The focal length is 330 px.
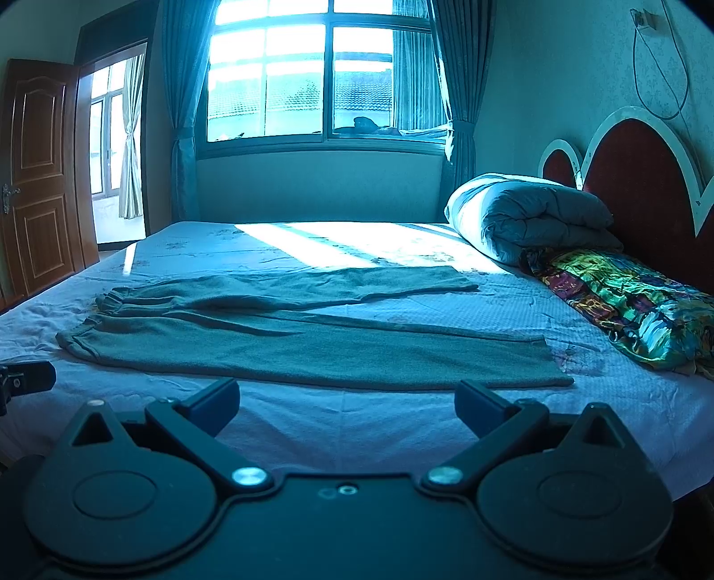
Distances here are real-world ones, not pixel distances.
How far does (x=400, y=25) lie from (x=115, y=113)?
342.1 cm

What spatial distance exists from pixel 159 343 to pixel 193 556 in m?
0.516

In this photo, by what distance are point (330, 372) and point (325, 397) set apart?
50mm

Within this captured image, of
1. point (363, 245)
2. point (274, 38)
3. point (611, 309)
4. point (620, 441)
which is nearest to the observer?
point (620, 441)

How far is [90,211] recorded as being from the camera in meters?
2.004

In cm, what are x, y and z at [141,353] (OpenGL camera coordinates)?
(-31.5, -7.3, -42.8)

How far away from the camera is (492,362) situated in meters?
0.451

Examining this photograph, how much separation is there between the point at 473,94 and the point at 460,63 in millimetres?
215

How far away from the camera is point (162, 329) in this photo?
0.502 m

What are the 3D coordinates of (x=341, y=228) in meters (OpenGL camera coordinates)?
(-0.037, 0.311, -1.344)

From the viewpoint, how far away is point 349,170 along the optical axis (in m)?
1.847

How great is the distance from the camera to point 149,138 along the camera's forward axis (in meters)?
1.681

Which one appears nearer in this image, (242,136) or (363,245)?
(363,245)

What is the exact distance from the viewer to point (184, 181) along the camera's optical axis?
1694 mm

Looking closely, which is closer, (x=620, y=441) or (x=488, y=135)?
(x=620, y=441)

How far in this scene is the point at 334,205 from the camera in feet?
6.227

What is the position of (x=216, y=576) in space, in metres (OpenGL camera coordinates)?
(-0.019, -0.038, -0.032)

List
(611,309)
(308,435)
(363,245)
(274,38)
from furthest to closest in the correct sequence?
(274,38)
(363,245)
(611,309)
(308,435)

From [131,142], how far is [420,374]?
4025 millimetres

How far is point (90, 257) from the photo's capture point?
2.067 meters

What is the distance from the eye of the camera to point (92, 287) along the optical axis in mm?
712

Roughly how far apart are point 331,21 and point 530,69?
1.239m
